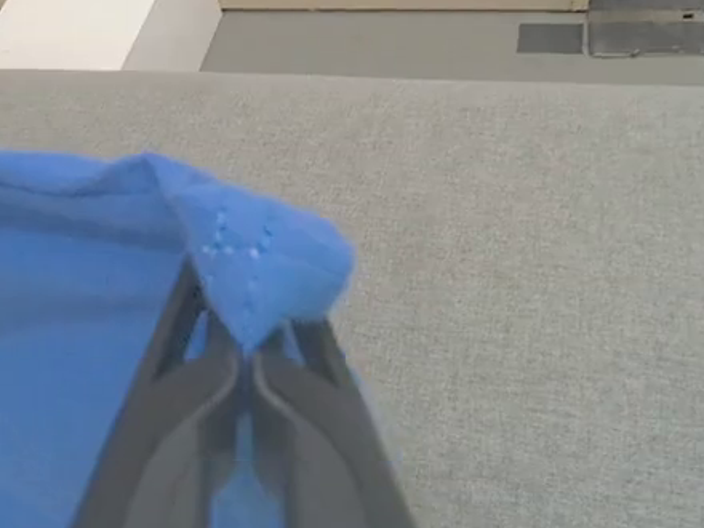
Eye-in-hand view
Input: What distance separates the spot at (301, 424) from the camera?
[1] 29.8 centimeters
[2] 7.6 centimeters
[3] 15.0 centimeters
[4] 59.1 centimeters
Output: 2
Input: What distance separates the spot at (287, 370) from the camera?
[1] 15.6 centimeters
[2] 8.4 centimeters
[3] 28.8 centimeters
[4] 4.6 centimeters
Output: 2
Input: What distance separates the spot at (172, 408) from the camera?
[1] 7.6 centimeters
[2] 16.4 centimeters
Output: 1
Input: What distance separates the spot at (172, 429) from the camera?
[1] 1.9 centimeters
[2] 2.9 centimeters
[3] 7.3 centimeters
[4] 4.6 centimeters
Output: 3
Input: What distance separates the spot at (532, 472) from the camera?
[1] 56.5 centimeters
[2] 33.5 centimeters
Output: 2
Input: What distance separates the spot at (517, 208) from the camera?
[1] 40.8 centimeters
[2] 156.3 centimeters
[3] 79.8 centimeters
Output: 1
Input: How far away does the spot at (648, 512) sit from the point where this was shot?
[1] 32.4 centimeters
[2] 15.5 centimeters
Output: 1
